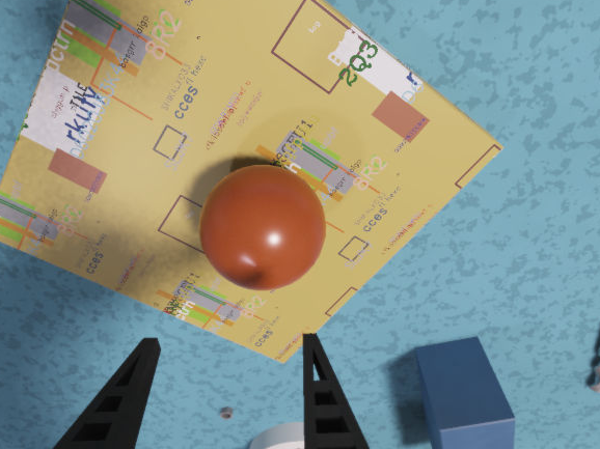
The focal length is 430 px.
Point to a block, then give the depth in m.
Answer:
(464, 405), 0.272 m

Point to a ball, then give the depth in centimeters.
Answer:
[262,227], 16.6 centimeters

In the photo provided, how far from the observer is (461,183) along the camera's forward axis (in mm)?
215

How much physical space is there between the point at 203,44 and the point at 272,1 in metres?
0.033

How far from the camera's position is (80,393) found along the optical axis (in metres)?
0.342

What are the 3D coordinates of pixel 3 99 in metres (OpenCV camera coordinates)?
(-0.145, -0.061, 0.212)

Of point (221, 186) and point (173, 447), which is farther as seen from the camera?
point (173, 447)

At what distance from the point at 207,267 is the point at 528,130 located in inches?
7.48

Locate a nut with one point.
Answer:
[226,413]

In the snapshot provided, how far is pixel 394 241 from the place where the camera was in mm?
235

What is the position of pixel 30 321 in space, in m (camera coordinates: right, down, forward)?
(-0.183, 0.066, 0.297)

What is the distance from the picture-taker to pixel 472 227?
257mm

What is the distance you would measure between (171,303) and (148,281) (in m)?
0.020

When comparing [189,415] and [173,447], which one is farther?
[173,447]

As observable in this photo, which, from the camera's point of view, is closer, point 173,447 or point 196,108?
point 196,108

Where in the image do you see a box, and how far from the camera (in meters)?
(207,110), 0.193 meters

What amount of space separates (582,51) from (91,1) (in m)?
0.220

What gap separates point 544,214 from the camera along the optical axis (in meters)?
0.252

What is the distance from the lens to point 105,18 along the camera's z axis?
0.172 meters

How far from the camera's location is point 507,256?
270 millimetres

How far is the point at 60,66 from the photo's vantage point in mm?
182
